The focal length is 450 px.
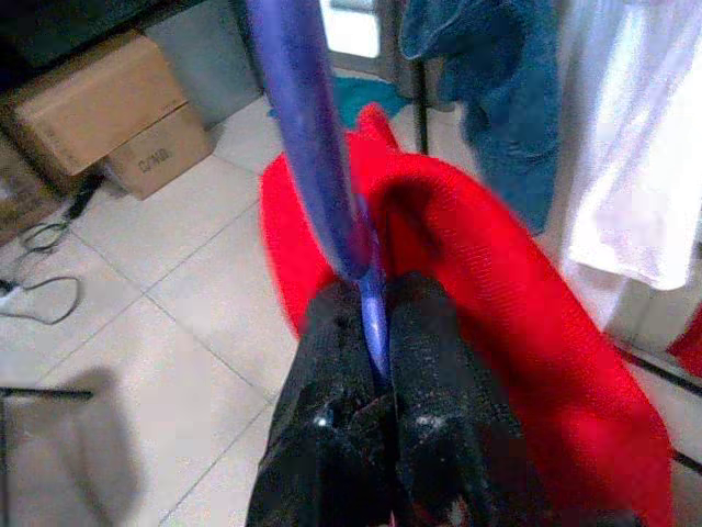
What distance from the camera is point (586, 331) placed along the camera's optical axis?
0.307 ft

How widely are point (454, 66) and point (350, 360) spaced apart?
507 mm

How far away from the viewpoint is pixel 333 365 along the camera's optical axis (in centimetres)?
6.5

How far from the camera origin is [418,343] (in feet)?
0.218

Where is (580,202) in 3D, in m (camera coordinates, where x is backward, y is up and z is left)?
(-0.475, 0.059, -0.245)

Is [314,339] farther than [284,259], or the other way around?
[284,259]

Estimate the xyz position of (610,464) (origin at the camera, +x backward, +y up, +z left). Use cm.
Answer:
(-9.9, -4.6, -5.8)

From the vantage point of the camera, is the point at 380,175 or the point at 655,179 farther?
the point at 655,179

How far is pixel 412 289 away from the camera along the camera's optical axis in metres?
0.077

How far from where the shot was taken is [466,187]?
88 millimetres

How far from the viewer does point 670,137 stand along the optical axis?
36.5 cm

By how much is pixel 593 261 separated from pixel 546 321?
0.444 meters

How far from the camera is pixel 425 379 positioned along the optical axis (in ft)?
0.200

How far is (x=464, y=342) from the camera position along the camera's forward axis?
68mm

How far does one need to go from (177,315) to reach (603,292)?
107.7cm

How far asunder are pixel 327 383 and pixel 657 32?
43.8cm

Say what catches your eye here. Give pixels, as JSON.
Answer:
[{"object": "purple plastic hanger", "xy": [317, 165]}]

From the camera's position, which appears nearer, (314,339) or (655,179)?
(314,339)
